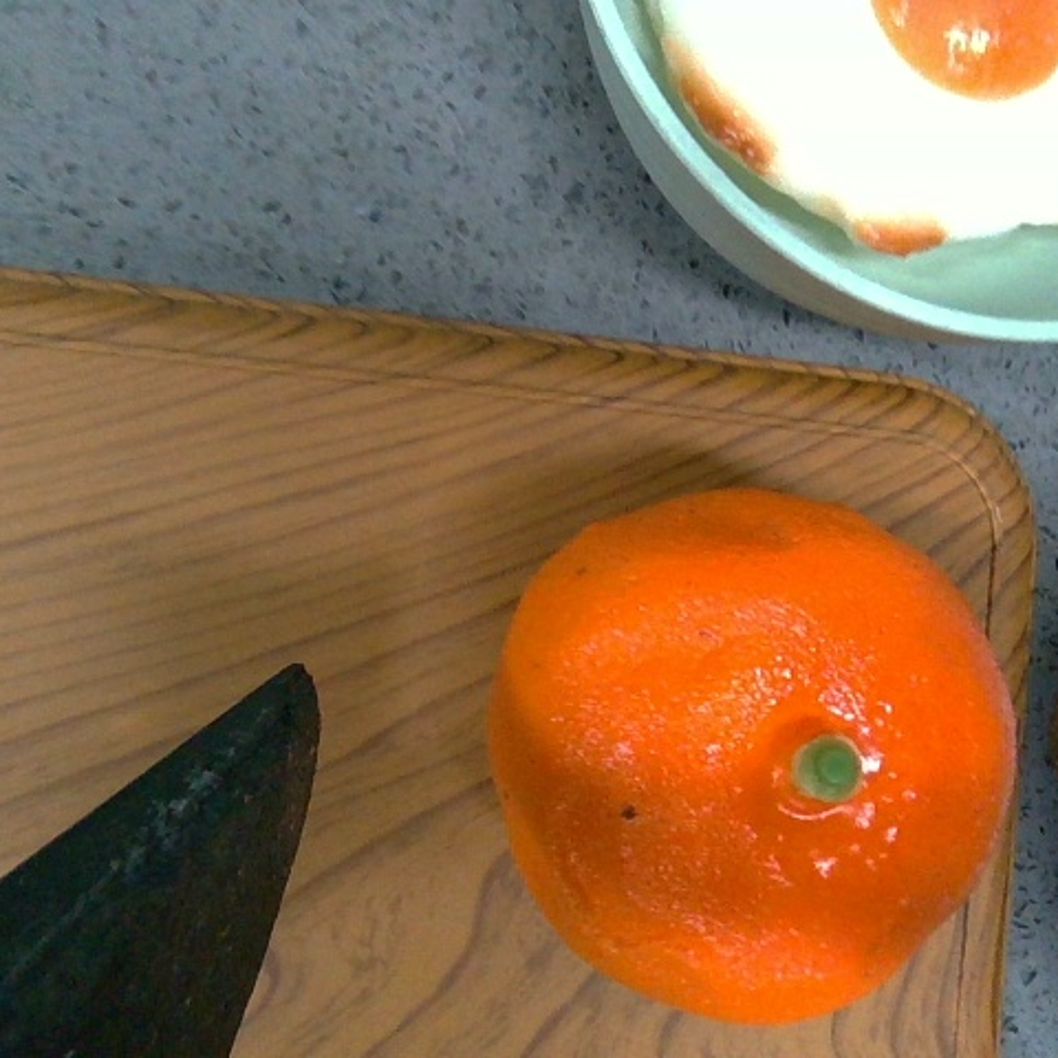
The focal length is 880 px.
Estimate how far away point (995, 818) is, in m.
0.109
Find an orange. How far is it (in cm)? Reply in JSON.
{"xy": [752, 710], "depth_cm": 9.9}
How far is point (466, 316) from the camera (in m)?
0.163
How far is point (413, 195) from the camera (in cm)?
16.2
